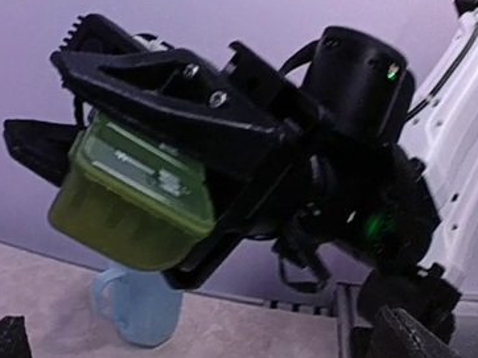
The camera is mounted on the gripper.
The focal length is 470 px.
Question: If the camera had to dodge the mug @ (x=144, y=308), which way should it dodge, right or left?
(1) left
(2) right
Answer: 2

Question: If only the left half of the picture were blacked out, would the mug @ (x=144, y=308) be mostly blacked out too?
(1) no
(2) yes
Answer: 2

